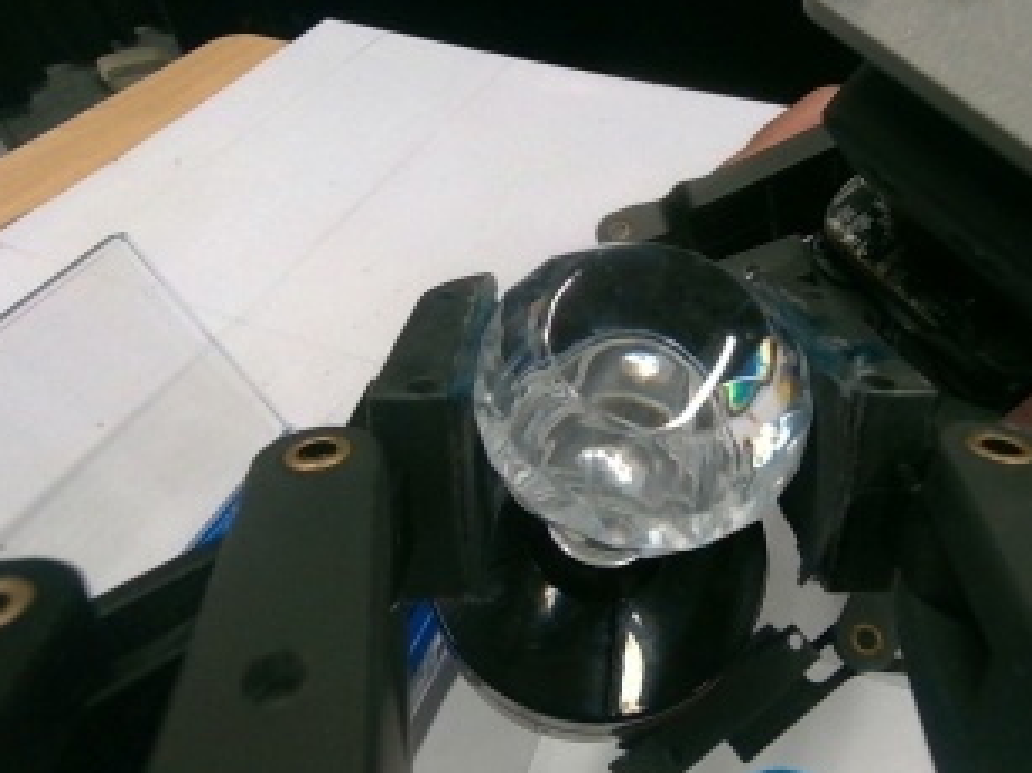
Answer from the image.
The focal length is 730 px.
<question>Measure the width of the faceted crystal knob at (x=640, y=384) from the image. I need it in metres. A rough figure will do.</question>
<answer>0.04 metres</answer>
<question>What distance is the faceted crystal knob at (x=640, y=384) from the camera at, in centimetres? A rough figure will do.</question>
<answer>9 centimetres</answer>
